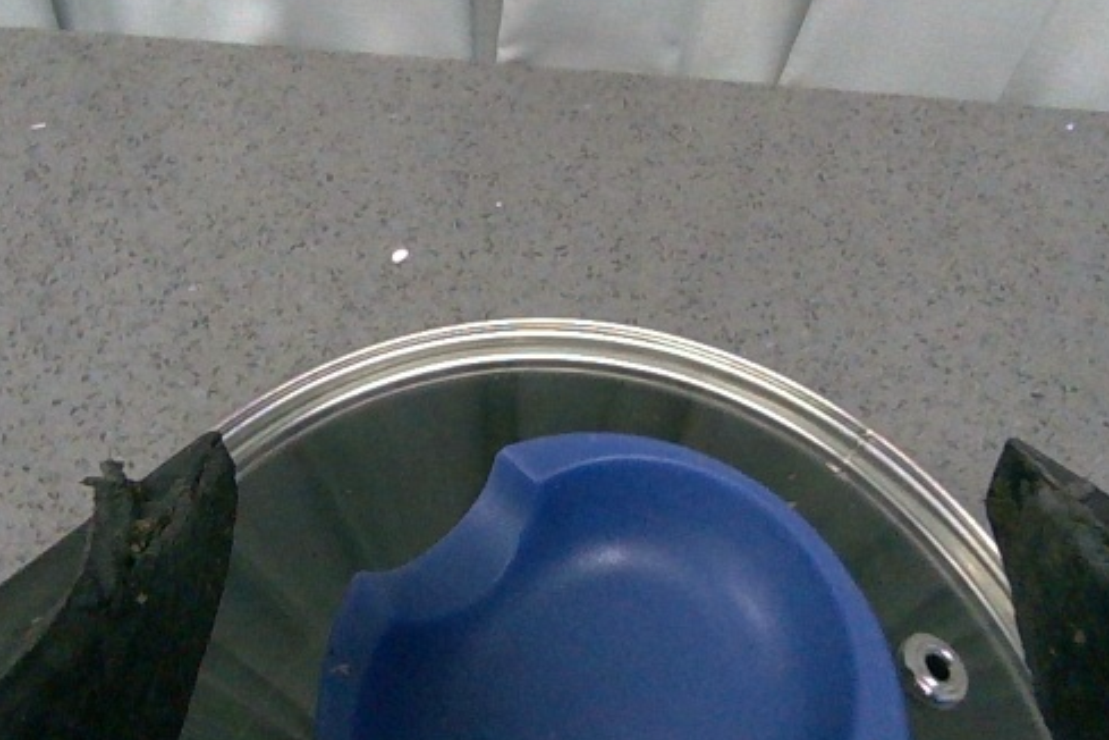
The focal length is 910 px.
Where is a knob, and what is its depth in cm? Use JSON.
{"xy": [615, 634], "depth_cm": 10.0}
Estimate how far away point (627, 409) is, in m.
0.172
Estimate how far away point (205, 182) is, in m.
0.334
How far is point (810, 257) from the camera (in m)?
0.326
